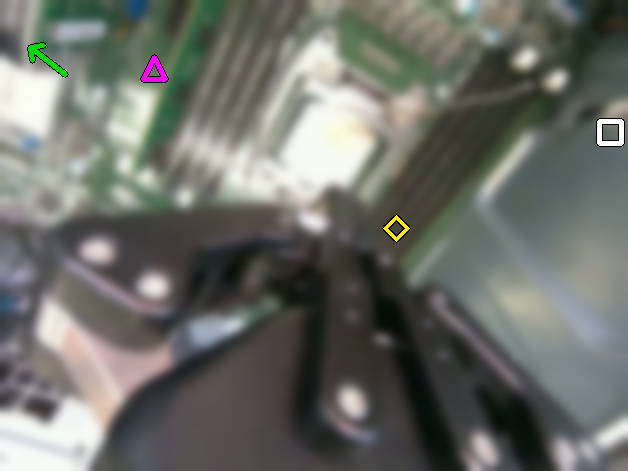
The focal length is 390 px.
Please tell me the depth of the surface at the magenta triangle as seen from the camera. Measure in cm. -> Looks like 20.1 cm.
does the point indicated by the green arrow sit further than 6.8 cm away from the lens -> Yes
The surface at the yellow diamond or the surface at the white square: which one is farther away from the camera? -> That's the surface at the yellow diamond.
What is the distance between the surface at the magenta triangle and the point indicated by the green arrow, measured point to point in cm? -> I get 7.2 cm.
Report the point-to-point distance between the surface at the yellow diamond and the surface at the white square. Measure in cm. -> They're about 11.6 cm apart.
